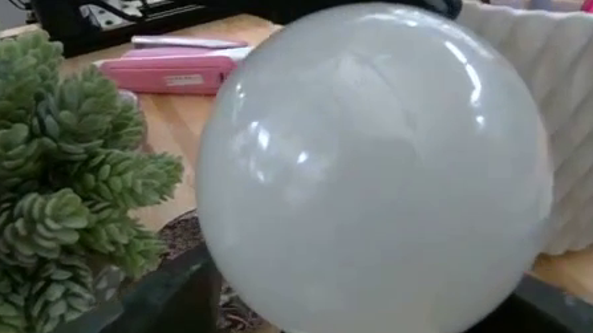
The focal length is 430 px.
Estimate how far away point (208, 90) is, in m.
0.379
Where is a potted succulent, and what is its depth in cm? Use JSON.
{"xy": [12, 170], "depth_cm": 12.6}
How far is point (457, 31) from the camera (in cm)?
6.5
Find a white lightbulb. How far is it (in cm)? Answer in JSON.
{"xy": [374, 177], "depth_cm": 5.5}
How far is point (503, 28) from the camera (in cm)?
15.2
